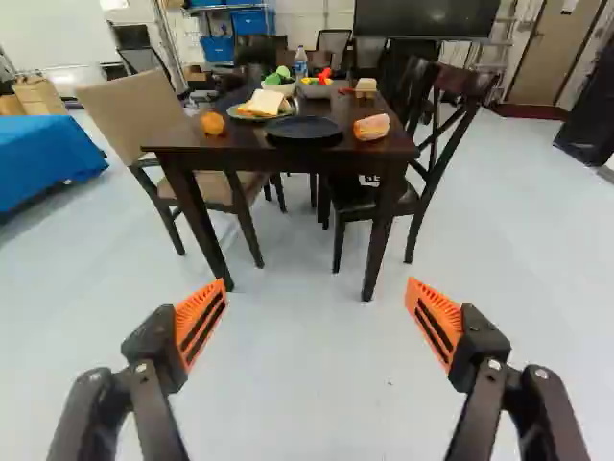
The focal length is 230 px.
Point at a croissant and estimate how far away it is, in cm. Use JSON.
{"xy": [372, 126], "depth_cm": 63.3}
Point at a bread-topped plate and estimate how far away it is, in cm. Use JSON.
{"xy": [250, 116], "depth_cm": 84.1}
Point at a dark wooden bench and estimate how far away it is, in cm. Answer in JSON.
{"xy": [229, 141], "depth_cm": 66.3}
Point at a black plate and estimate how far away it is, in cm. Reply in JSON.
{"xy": [302, 128], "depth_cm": 75.0}
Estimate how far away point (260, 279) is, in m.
1.21
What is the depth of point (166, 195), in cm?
102.9
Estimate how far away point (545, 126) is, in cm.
330.4
